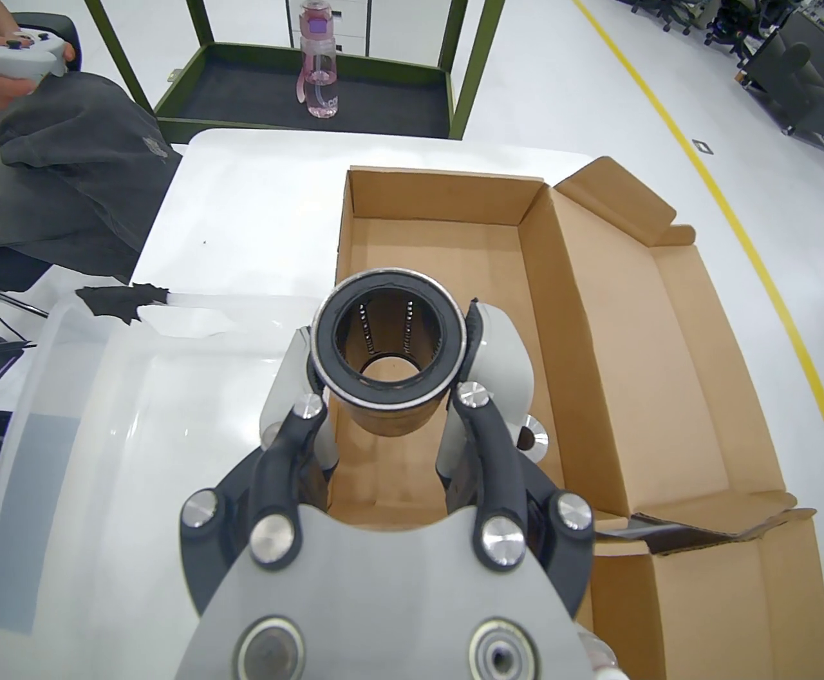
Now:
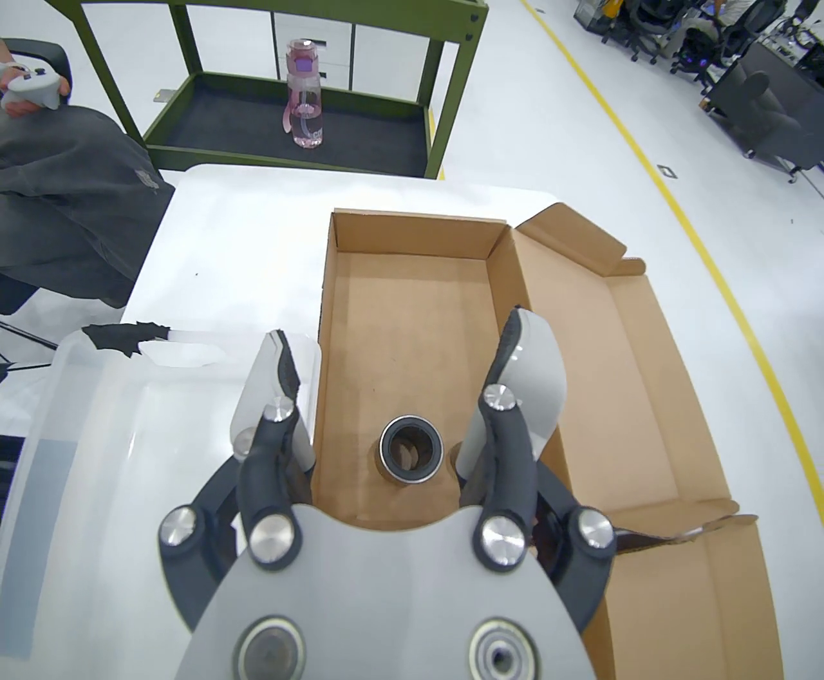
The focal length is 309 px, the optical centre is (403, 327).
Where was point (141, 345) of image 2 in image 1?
[140, 310]
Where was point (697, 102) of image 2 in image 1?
[733, 75]
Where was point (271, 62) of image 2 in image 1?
[285, 31]
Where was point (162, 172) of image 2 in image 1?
[173, 145]
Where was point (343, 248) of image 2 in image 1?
[360, 214]
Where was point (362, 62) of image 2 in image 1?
[378, 30]
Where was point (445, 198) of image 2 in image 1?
[471, 158]
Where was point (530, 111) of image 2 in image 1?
[556, 82]
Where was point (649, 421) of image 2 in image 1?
[699, 406]
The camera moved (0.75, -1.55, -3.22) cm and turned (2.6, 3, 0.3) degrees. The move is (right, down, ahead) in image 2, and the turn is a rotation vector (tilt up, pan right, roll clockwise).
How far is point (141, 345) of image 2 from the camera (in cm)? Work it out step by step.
Same point in image 1: (140, 310)
Lens distortion: too large to triangulate
Estimated depth ≈ 24.0 cm
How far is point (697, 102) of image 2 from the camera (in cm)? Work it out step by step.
Same point in image 1: (733, 75)
Lens distortion: too large to triangulate
Estimated depth ≈ 260.0 cm
